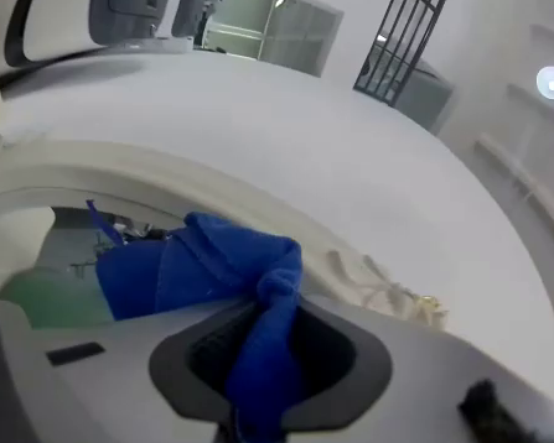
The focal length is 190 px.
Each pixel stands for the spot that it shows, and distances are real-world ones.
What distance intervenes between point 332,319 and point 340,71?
100.10 inches

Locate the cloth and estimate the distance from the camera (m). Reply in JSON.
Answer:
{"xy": [207, 261], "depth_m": 0.106}

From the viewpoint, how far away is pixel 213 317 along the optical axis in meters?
0.079

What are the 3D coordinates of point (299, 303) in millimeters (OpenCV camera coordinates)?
(12, 43, 94)

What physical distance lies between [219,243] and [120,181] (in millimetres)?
121

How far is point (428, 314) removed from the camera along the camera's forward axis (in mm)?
113

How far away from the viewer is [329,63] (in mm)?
1663

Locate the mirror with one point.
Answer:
(42,293)

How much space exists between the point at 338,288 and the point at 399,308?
50 mm

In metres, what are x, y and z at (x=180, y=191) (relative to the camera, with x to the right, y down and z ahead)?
(-0.079, -0.024, 0.142)

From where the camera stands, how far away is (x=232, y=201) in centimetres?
15.0

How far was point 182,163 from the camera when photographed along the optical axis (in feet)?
0.526

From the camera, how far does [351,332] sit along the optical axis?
6.9cm

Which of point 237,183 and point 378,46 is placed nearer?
point 237,183

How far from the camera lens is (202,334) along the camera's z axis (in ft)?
0.218

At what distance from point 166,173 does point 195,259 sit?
0.293 feet

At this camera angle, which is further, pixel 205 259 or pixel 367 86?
pixel 367 86

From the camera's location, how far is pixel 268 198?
0.164 m

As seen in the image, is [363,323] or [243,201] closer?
[363,323]
